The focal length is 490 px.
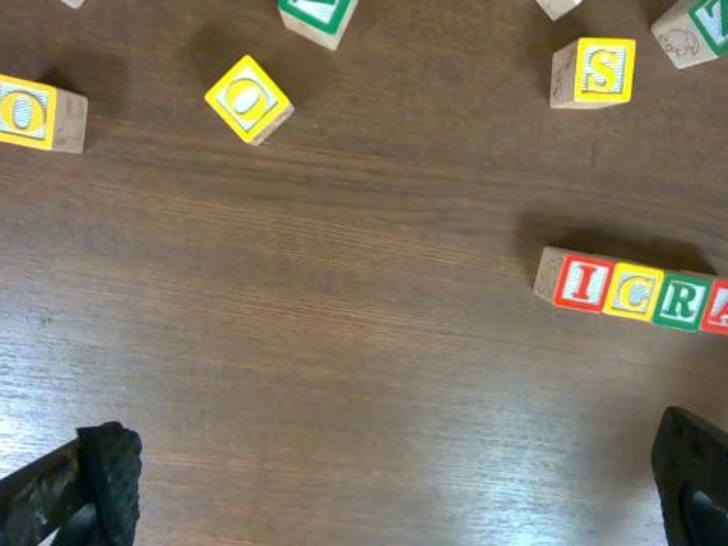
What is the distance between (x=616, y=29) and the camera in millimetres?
274

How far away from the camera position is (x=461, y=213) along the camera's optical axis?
287mm

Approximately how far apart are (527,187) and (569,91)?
5.6 centimetres

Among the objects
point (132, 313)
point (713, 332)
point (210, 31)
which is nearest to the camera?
point (210, 31)

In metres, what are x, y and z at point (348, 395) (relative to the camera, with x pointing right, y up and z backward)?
(-0.010, -0.076, -0.307)

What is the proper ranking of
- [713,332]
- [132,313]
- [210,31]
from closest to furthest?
[210,31], [132,313], [713,332]

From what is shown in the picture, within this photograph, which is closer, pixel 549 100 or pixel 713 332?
pixel 549 100

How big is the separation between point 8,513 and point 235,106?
208mm

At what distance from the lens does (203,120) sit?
269mm

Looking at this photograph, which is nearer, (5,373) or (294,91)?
(294,91)

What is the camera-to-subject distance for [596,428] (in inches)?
12.57

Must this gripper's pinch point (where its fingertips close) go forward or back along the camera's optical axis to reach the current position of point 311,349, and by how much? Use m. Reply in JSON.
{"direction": "forward", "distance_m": 0.204}

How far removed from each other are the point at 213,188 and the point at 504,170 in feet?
0.544

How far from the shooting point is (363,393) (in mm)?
307

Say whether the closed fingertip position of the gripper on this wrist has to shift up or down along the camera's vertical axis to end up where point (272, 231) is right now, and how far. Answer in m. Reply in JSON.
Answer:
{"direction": "up", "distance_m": 0.058}

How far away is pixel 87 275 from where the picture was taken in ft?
0.929

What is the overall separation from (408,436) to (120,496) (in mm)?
248

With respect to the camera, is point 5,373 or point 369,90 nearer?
point 369,90

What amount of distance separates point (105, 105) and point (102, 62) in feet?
0.070

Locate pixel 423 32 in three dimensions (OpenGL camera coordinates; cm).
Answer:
(3.3, 13.1, -26.6)

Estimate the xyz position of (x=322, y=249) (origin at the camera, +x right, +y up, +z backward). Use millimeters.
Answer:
(-24, 14, -287)

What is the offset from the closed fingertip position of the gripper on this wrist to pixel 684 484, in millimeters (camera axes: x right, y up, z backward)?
(51, -1, 16)

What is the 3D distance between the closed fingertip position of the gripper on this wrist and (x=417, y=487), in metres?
0.253

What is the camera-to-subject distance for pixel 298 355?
300 mm

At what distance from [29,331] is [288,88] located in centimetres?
20.4

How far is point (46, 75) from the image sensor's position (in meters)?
0.261

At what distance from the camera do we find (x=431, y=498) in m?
0.324
